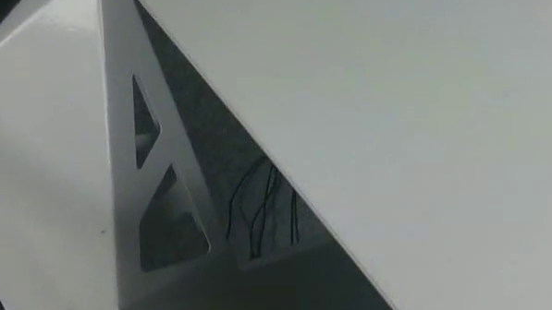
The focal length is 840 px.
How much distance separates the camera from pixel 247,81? 41.6 centimeters
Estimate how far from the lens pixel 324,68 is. 39.4 centimeters
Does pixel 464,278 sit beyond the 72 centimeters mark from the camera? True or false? false
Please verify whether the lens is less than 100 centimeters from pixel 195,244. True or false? true
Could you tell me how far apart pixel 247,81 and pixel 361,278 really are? 11.4 centimeters
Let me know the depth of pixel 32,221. 54.9 centimeters
